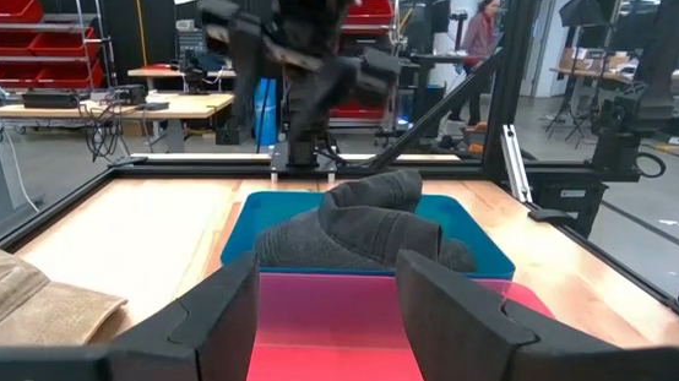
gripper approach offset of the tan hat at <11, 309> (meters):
0.19
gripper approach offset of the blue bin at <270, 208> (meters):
0.38
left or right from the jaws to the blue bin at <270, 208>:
left
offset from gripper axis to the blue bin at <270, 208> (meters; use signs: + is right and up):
[-0.04, -0.13]
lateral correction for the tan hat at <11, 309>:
left
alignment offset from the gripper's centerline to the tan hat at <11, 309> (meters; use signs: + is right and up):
[-0.25, -0.15]
